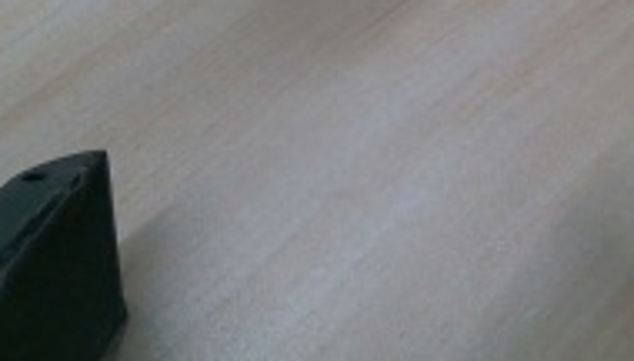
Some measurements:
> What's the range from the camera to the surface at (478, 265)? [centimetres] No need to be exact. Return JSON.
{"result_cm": 11}
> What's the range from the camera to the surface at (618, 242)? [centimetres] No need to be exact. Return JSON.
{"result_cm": 11}
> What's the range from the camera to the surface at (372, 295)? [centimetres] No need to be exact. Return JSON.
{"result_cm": 11}
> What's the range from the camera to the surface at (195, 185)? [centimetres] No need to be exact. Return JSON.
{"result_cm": 12}
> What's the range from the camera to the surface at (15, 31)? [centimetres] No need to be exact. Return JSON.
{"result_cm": 13}
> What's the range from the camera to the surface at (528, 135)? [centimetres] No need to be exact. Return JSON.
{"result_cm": 12}
